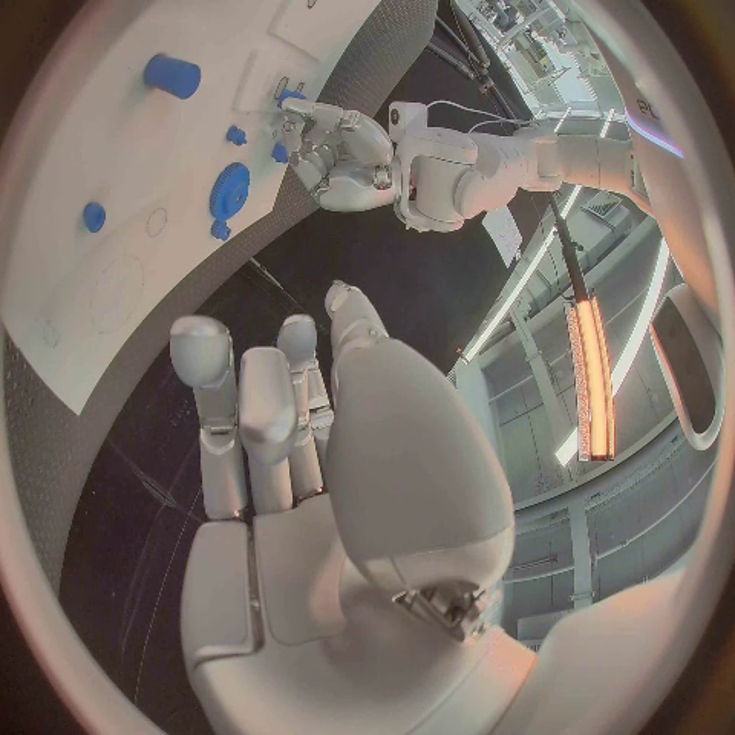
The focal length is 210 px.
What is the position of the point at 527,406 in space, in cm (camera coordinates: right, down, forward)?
(249.0, 47.3, 246.7)

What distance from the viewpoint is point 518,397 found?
8.486 ft

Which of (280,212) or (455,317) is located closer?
(280,212)

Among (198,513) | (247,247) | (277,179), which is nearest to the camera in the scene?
(277,179)

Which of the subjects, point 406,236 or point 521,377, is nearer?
point 406,236

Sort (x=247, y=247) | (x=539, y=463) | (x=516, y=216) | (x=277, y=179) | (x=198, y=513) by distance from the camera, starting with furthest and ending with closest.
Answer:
(x=539, y=463) → (x=516, y=216) → (x=198, y=513) → (x=247, y=247) → (x=277, y=179)

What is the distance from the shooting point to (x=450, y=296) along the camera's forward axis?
109.0 centimetres

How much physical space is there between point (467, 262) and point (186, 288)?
120.7cm

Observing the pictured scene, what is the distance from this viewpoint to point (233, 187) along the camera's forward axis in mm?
177

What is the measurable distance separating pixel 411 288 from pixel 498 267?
0.566 meters

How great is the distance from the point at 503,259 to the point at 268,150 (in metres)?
1.277

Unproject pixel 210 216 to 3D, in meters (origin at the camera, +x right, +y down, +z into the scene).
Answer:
(-0.183, -0.147, 0.188)

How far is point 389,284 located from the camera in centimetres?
104.8

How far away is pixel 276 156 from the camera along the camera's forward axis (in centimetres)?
22.2

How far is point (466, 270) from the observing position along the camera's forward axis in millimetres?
1022

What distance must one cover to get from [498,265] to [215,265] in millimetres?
1334

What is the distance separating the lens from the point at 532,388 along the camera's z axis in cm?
241.0

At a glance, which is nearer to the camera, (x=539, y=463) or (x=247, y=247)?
(x=247, y=247)

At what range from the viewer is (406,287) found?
106.0 cm

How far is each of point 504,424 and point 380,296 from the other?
2.850 meters

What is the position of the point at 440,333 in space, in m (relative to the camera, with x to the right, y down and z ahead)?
(0.484, -0.164, 1.191)

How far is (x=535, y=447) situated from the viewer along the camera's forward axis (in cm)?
220.5

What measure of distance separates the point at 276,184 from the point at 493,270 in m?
1.201
